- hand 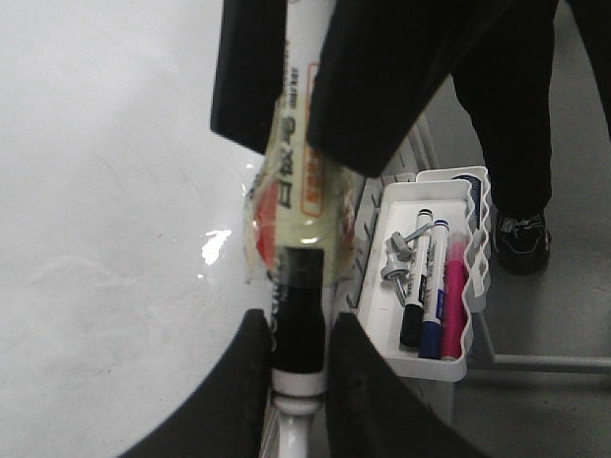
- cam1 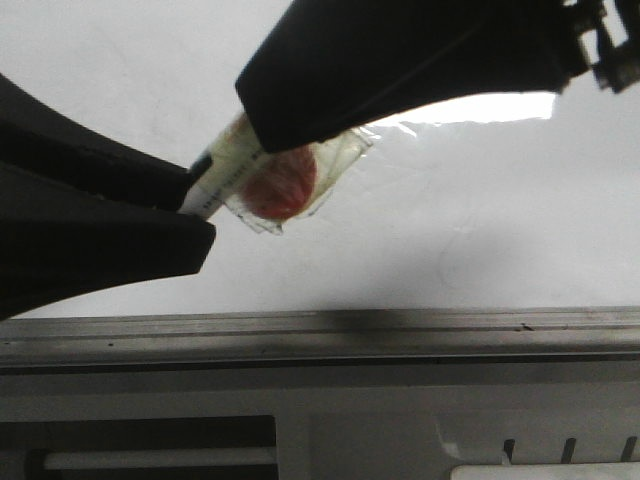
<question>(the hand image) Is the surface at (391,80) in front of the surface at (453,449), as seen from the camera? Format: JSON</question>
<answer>{"result": false}</answer>
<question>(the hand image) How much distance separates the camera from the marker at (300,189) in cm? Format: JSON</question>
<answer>{"result_cm": 11.0}</answer>
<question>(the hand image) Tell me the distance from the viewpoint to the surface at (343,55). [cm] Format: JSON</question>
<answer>{"result_cm": 9.1}</answer>
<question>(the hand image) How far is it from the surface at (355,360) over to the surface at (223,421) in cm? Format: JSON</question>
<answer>{"result_cm": 2.8}</answer>
